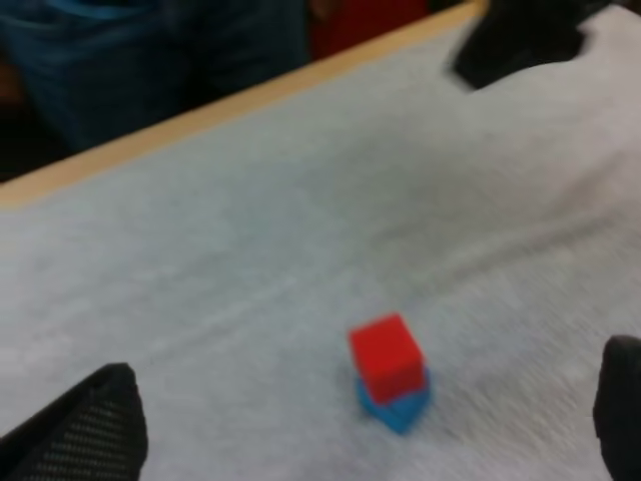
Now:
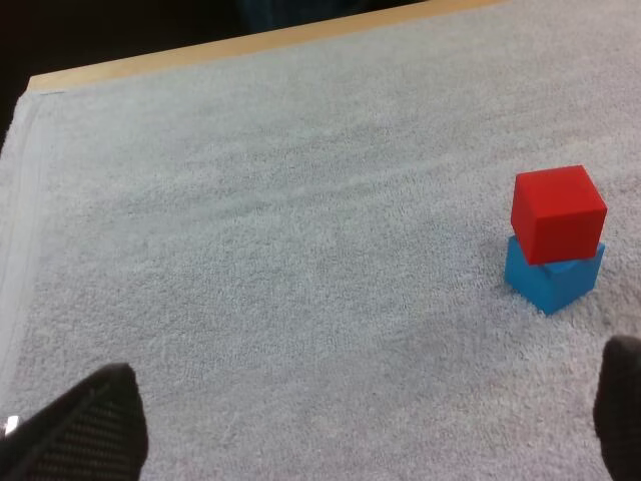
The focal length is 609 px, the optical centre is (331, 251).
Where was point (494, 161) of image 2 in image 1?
[331, 269]
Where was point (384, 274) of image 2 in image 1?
[252, 418]
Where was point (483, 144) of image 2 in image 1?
[318, 251]
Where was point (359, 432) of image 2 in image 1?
out of view
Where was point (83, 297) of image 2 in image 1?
out of view
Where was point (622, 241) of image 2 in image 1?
[448, 342]
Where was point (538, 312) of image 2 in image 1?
[393, 434]
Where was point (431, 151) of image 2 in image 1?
[272, 266]
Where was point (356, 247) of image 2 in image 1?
[221, 392]
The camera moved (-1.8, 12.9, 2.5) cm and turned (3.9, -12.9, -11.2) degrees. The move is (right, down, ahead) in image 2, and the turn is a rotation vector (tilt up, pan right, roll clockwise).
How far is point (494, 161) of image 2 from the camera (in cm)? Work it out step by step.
Same point in image 1: (331, 269)
Lens distortion: small
With the camera's turn undone = (331, 269) rotated by (-3.9, 12.9, 11.2) degrees = (462, 325)
Shift in y = 325 - 161 = 164 px
Pixels from centre = 325 - 251 = 74 px
Depth = (focal length * move down - pixels from centre * move ahead) / shift = (609 * 12.9 - 74 * 2.5) / 164 = (7856.1 - 185) / 164 = 7671.1 / 164 = 46.8 cm
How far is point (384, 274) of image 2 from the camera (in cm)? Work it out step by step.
Same point in image 1: (252, 418)
Lens distortion: small
With the camera's turn undone = (252, 418) rotated by (-3.9, 12.9, 11.2) degrees = (353, 456)
Shift in y = 456 - 274 = 182 px
Pixels from centre = 456 - 251 = 205 px
Depth = (focal length * move down - pixels from centre * move ahead) / shift = (609 * 12.9 - 205 * 2.5) / 182 = (7856.1 - 512.5) / 182 = 7343.6 / 182 = 40.3 cm
